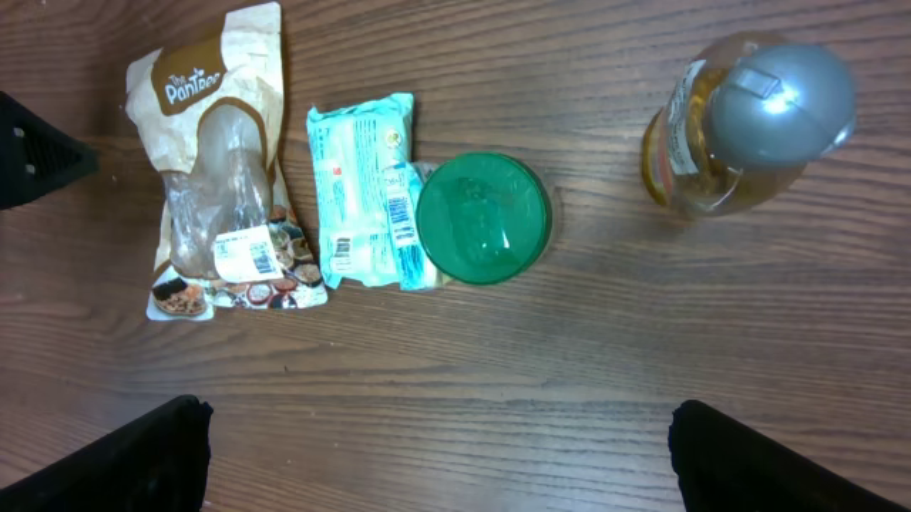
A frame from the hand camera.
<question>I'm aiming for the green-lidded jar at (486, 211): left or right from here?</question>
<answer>Right</answer>
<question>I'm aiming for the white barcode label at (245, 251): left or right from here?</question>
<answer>Left</answer>
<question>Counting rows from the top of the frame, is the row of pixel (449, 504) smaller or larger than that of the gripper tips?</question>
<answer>Larger</answer>
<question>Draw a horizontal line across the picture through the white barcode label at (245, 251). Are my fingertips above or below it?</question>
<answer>Below</answer>
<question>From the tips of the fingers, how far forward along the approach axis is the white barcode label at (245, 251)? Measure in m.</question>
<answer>0.227 m</answer>
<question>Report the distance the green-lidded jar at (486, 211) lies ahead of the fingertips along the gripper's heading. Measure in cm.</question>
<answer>14.0 cm</answer>
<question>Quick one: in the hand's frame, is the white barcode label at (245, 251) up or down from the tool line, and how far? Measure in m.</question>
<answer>0.063 m down</answer>
